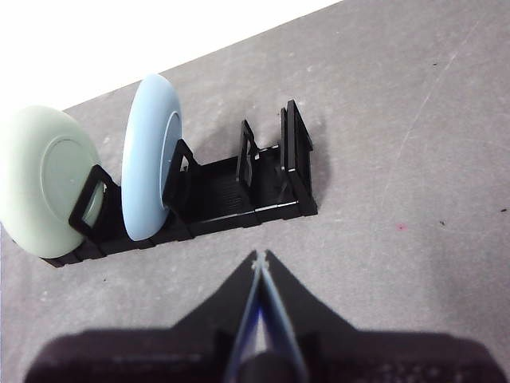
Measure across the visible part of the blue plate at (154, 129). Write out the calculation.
Physical span ≈ 18.1 cm
Edge pixels: (137, 239), (162, 77)
Span in pixels = √((162 − 137)² + (239 − 77)²) = 164 px
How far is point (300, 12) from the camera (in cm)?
72.5
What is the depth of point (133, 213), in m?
0.363
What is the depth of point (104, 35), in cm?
76.9
